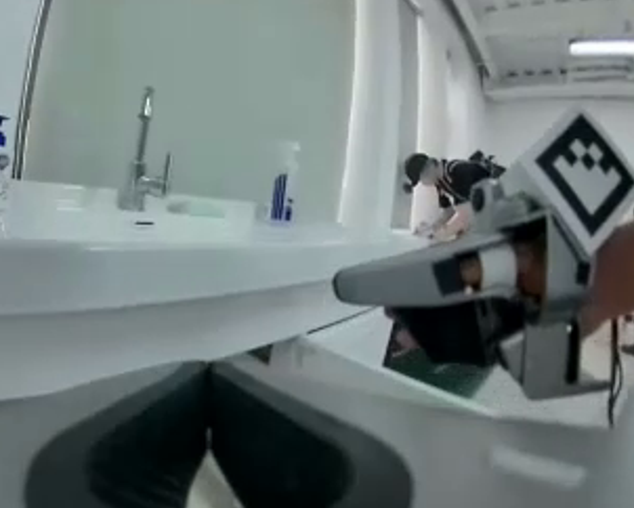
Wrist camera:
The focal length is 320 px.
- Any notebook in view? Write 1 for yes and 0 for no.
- 0
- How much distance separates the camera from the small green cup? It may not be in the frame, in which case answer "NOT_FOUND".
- NOT_FOUND
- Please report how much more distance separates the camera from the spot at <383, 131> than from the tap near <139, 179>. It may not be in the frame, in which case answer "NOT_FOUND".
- Behind the tap near <139, 179>, at a greater camera distance, sits the spot at <383, 131>, by 1071 millimetres.
